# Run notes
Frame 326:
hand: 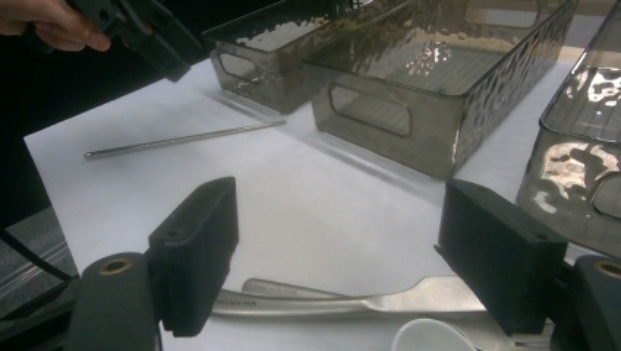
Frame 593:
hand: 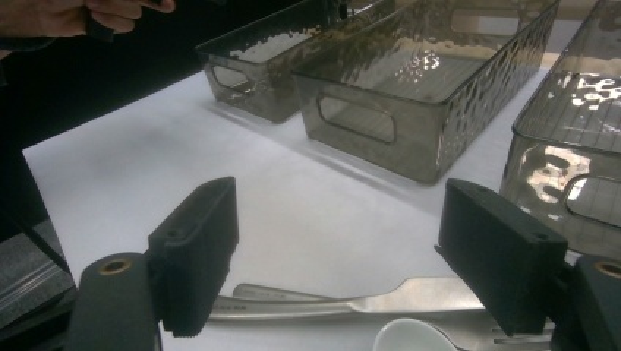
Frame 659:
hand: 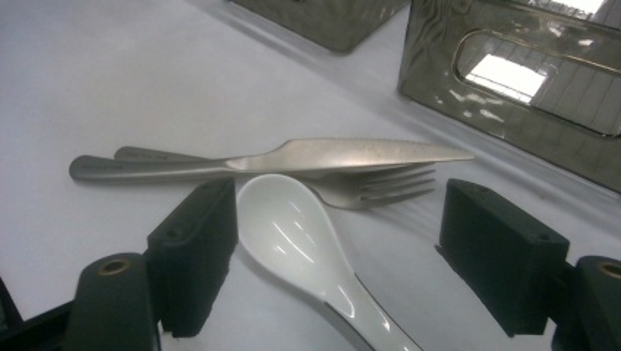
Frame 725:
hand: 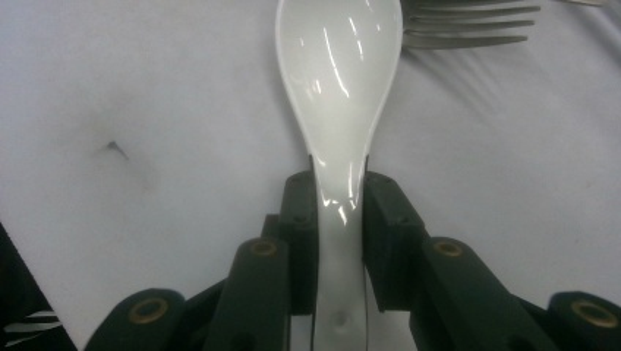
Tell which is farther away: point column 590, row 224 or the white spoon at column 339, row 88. Point column 590, row 224.
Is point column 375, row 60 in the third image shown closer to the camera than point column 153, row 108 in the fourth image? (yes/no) No.
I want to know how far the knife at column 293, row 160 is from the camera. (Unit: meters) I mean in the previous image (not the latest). 0.177 m.
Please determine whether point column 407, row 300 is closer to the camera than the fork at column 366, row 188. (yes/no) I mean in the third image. Yes.
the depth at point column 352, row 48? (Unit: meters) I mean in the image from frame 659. 0.246 m.
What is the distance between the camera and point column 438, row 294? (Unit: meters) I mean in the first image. 0.174 m.
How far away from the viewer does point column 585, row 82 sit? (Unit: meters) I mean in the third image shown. 0.138 m.
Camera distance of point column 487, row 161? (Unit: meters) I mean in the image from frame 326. 0.266 m.
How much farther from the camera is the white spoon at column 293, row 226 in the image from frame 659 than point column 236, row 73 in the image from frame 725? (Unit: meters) 0.038 m.
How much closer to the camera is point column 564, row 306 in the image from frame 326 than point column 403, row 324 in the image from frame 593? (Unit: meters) 0.099 m.
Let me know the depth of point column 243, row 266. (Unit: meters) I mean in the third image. 0.162 m.
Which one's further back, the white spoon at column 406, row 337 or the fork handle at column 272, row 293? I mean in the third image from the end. The fork handle.
